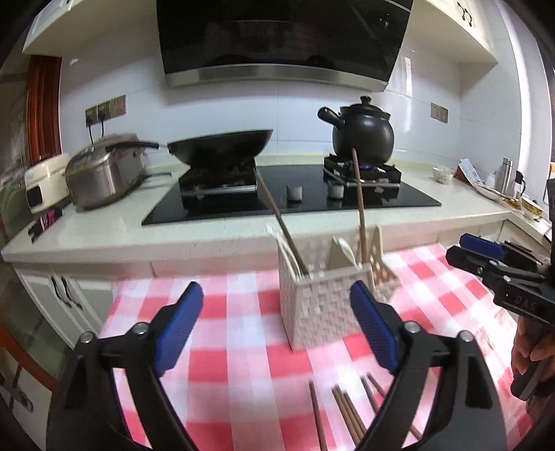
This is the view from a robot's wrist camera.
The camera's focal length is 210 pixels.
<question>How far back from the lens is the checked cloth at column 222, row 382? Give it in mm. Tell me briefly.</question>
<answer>About 220 millimeters.</answer>
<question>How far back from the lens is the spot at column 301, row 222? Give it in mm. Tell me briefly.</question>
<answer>About 407 millimeters.</answer>
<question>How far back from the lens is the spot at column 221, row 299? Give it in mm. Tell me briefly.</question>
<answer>About 358 millimeters.</answer>
